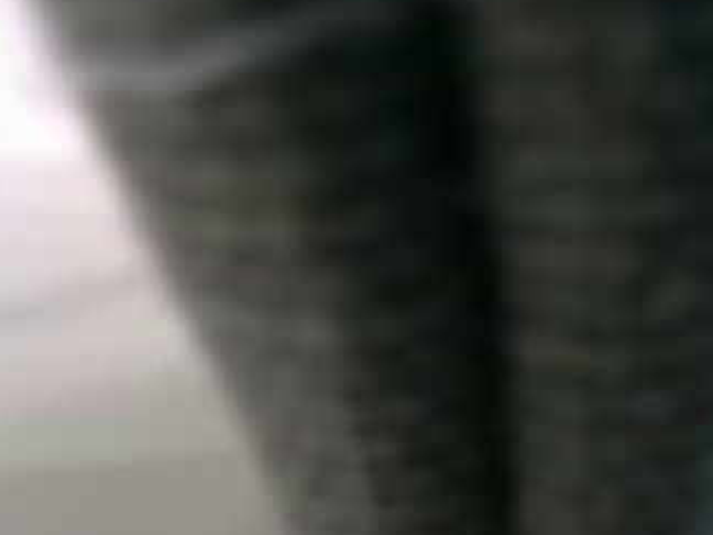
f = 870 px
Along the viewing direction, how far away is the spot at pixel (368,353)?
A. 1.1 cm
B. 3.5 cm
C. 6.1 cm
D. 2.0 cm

C

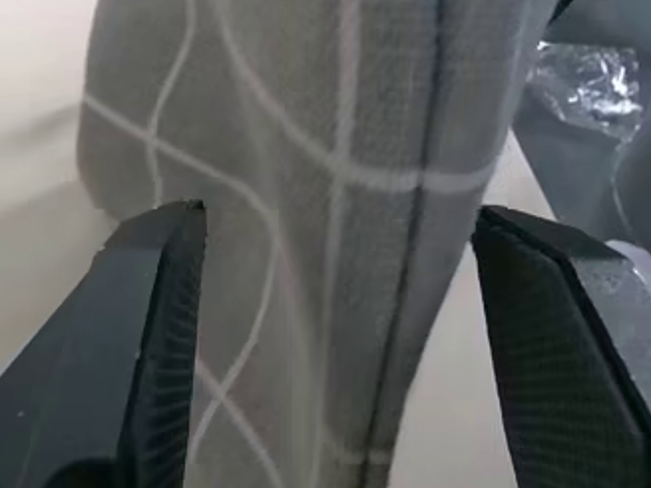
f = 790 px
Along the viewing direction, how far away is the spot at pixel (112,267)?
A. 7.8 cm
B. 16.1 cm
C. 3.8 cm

A

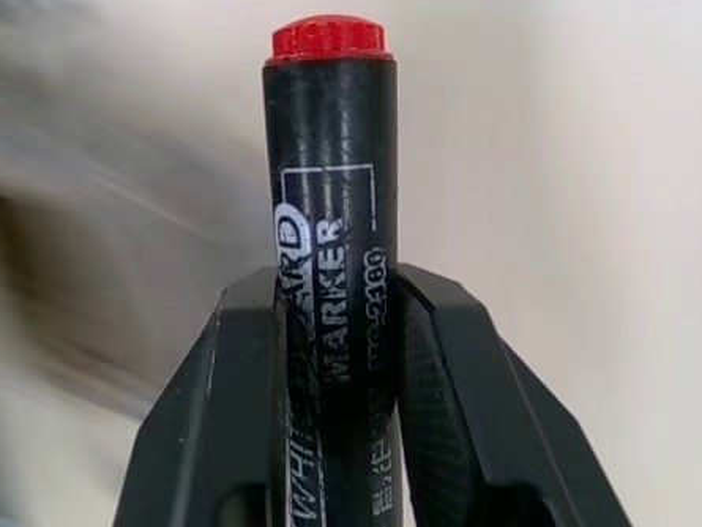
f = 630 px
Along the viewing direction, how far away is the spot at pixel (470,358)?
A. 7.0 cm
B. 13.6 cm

A

